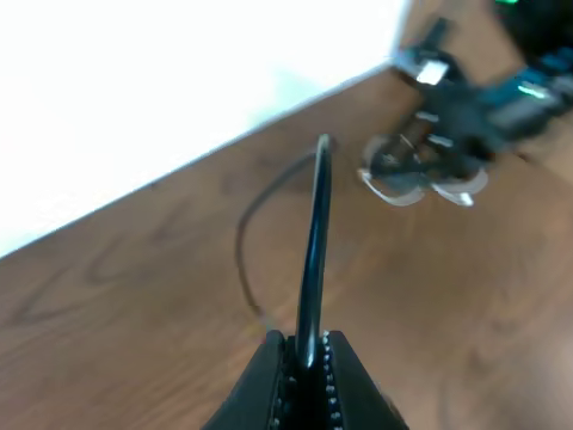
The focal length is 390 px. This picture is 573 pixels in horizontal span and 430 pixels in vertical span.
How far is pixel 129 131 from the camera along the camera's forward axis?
0.570 metres

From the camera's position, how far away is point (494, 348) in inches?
21.21

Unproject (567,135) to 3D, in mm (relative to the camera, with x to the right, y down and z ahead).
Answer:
(552, -156, 726)

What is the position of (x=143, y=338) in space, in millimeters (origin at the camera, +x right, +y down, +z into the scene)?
(-184, 160, 510)

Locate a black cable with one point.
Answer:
(313,227)

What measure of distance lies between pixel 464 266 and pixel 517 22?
1.354ft

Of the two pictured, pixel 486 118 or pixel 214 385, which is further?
pixel 214 385

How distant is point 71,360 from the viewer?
48.7 cm

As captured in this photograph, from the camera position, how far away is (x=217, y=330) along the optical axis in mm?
524

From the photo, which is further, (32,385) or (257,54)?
(257,54)

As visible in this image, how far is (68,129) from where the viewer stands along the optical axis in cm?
50.4

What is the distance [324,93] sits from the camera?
85.1 cm

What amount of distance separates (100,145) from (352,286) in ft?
1.356

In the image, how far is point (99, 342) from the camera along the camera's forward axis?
502 millimetres

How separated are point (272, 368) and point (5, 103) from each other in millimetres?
495

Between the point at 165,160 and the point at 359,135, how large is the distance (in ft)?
1.258

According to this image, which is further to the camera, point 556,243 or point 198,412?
point 556,243

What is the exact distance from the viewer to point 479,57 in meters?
0.781
